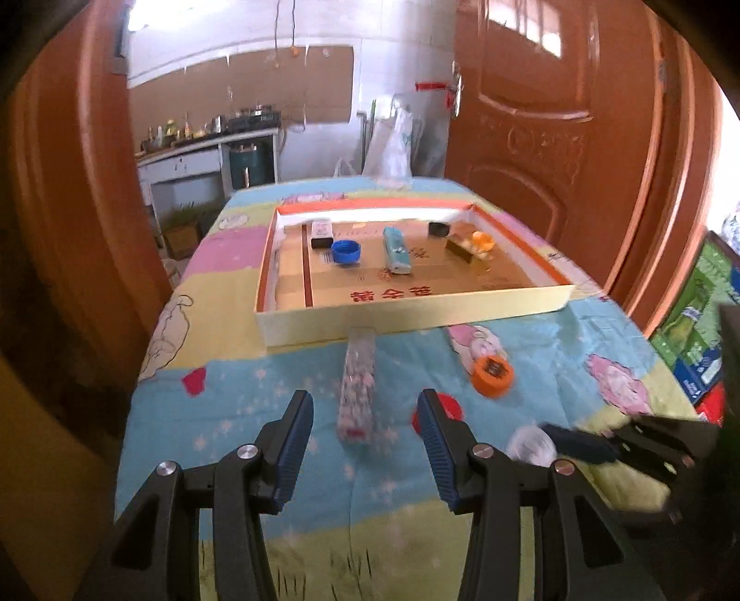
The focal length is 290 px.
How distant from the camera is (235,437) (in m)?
0.148

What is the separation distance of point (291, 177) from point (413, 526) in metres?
2.171

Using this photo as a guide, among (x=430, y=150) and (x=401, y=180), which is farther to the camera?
(x=430, y=150)

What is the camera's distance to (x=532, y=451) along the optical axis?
0.134 meters

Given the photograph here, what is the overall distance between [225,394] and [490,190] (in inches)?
38.49

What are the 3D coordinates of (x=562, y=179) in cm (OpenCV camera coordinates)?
(50.4, -37.0, 53.4)

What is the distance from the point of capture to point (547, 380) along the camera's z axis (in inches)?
7.38

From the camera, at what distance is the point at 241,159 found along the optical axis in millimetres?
1395

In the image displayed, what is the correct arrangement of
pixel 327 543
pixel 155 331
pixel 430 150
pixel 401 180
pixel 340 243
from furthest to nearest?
pixel 430 150
pixel 401 180
pixel 340 243
pixel 155 331
pixel 327 543

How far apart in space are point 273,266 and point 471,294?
19.1cm

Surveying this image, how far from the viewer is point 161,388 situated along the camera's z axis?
0.542 feet

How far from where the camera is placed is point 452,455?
0.077m

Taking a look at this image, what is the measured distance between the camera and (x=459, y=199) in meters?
0.532

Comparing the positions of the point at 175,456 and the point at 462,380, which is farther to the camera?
the point at 462,380

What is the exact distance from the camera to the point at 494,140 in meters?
0.730

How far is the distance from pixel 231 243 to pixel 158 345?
18.6cm

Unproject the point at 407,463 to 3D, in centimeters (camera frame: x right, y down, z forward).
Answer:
(2.3, 8.0, 14.6)
